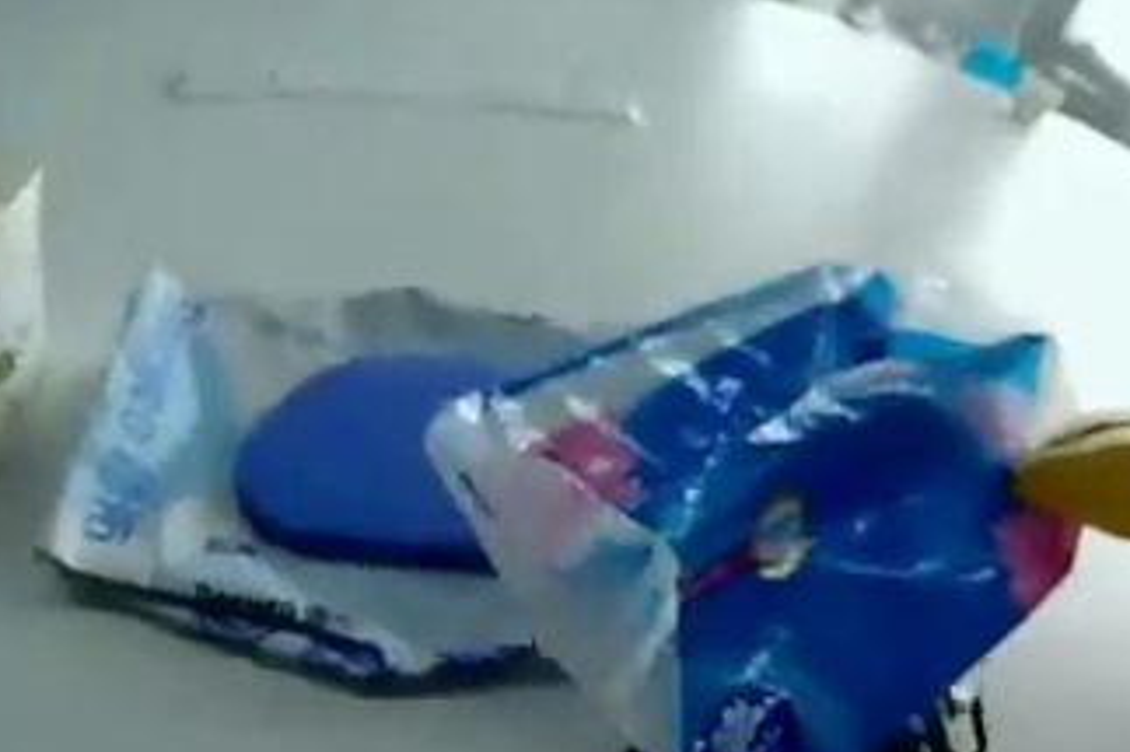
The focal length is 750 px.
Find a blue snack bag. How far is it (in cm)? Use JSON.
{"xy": [746, 512], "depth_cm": 13.5}
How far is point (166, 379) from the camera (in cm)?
18.2
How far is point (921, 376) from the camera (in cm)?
14.9
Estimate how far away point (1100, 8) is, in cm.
191.5
